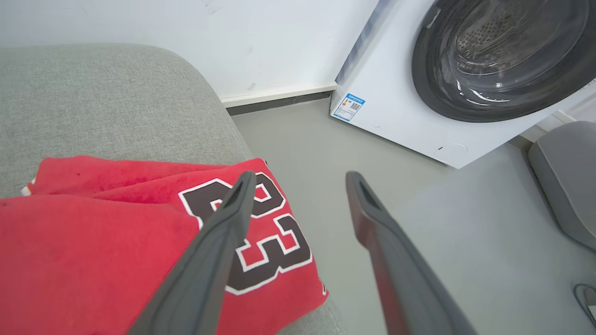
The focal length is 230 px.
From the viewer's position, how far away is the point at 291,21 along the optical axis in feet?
1.804

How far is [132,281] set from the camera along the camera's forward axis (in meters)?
0.120

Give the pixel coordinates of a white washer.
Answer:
(465,70)

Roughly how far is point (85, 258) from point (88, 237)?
0.011 metres

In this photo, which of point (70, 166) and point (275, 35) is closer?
point (70, 166)

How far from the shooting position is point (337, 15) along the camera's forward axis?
1.970ft

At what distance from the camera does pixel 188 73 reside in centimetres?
27.9

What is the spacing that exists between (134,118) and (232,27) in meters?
0.379

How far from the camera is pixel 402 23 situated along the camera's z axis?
537mm

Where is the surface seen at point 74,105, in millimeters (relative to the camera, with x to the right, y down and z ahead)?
(-200, -54, 195)

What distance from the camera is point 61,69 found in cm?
21.2

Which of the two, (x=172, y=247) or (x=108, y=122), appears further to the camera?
(x=108, y=122)

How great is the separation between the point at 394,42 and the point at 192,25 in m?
0.468

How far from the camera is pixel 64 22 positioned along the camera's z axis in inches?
13.12

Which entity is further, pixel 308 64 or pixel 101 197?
pixel 308 64

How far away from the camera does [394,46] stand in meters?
0.569

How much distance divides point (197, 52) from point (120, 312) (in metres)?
0.517

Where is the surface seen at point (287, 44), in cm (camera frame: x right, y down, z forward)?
(-2.6, -32.1, 59.8)
